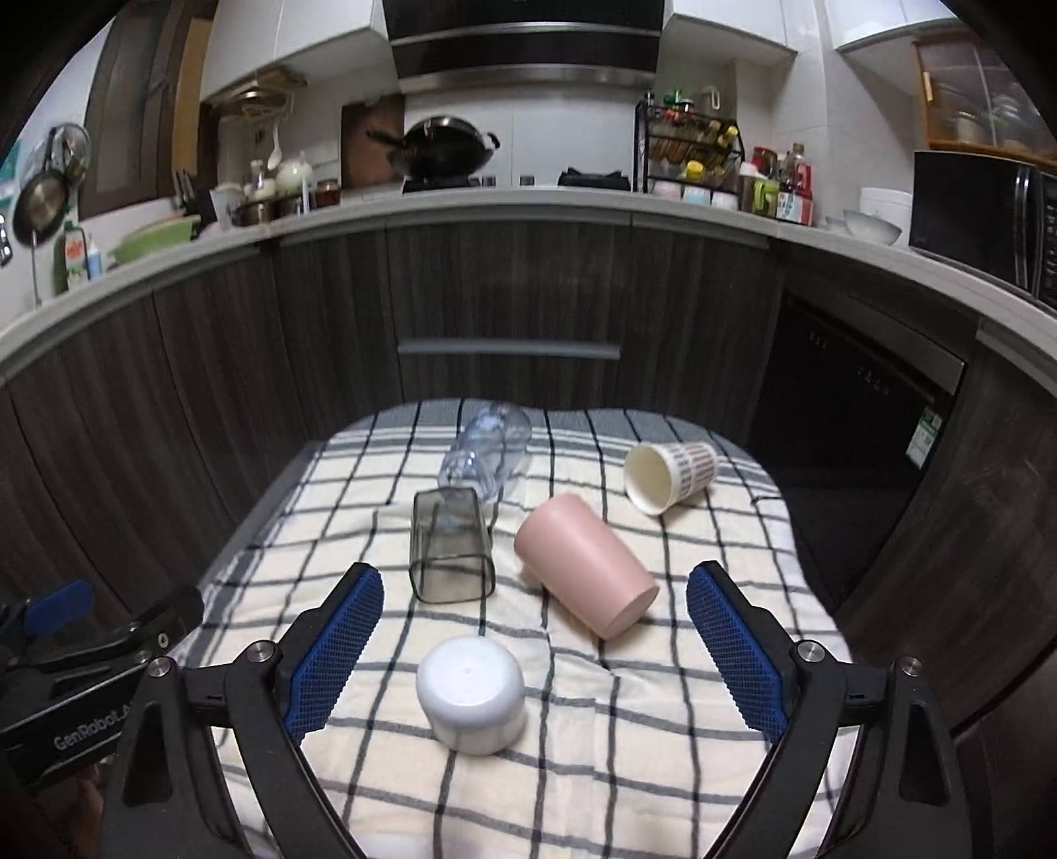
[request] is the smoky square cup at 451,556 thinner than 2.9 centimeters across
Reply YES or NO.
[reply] NO
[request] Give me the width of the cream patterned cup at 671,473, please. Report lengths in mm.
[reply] 65 millimeters
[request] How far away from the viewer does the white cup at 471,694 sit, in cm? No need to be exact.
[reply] 19 centimeters
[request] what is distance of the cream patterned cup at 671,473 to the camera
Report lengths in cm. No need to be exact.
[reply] 38 centimeters
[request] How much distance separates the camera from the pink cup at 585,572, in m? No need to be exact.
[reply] 0.28 meters
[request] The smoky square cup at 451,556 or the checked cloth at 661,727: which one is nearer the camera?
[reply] The checked cloth
